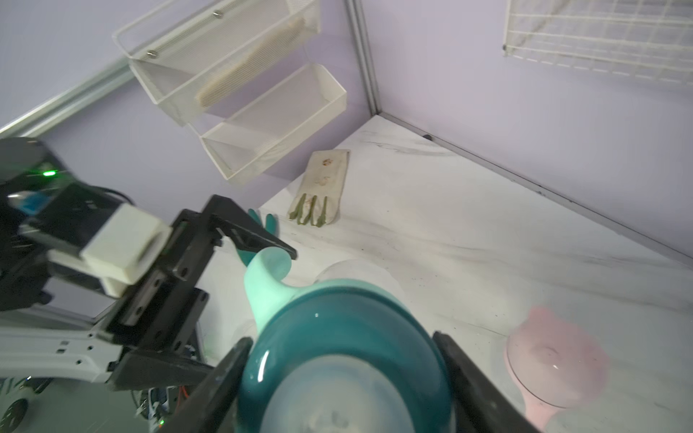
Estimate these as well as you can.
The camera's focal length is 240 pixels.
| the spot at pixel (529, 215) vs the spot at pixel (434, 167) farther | the spot at pixel (434, 167) |
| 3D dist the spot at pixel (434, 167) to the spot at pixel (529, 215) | 215 mm |
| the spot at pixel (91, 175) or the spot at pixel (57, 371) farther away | the spot at pixel (91, 175) |
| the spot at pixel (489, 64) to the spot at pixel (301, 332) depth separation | 368 mm |
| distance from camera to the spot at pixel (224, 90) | 438 mm |
